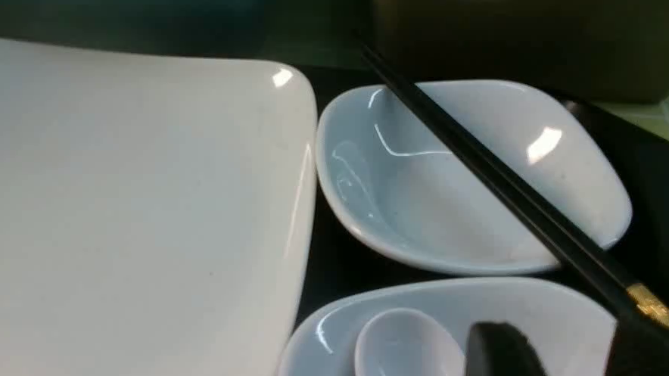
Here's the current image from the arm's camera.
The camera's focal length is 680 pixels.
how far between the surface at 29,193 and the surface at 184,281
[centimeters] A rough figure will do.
9
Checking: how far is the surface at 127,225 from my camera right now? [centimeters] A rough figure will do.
31
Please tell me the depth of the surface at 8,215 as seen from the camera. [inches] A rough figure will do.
12
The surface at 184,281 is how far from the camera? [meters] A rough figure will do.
0.29
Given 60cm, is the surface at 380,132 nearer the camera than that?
Yes.
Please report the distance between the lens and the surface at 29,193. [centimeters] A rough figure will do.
32
